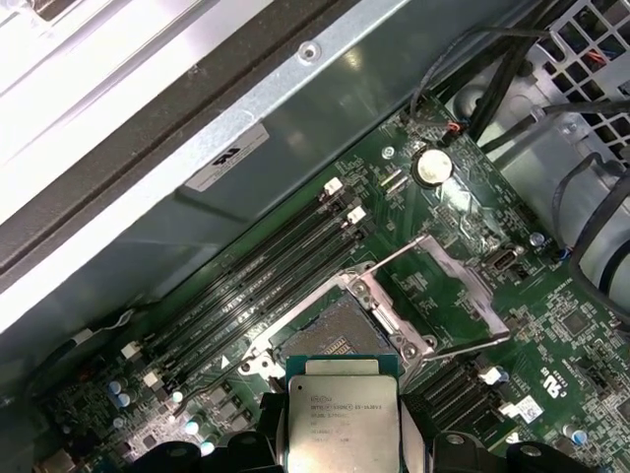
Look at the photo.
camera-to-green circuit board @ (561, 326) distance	22.6cm
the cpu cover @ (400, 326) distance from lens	22.2cm
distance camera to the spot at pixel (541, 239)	22.5cm
